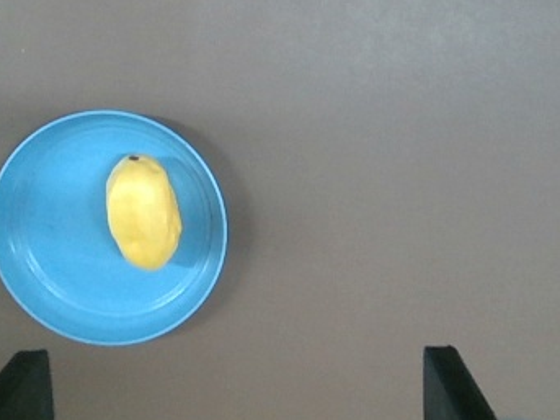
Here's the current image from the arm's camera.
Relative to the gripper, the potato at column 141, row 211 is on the left.
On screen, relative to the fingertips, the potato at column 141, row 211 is higher.
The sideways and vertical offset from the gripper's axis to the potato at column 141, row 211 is 9.0 cm to the left and 3.7 cm down.
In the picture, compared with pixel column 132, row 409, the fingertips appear higher.
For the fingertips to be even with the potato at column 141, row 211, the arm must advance 31.0 cm.
